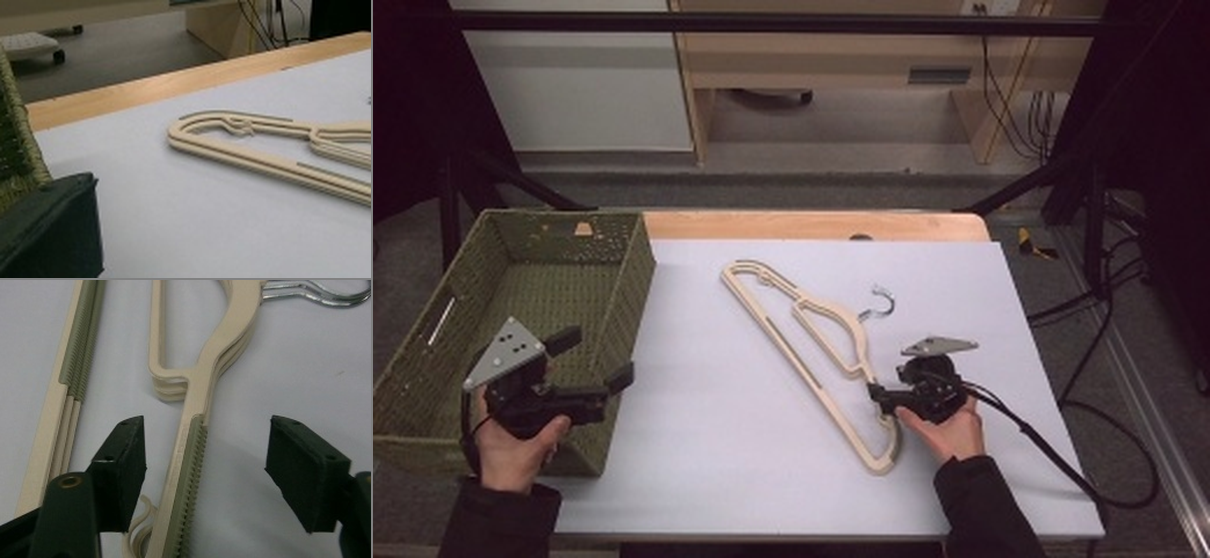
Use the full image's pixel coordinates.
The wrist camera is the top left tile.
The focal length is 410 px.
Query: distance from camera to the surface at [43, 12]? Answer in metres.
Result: Approximately 1.427 metres.
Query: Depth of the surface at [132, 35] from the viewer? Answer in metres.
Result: 2.247 metres or so.
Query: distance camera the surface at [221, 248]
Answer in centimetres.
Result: Maybe 31.2 centimetres.
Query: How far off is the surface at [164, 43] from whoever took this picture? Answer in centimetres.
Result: Close to 217.5 centimetres.
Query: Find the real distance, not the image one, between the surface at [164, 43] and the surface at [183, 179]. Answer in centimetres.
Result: It comes to 187.4 centimetres.
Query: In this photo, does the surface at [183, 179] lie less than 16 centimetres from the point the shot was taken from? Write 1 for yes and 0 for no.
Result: 0
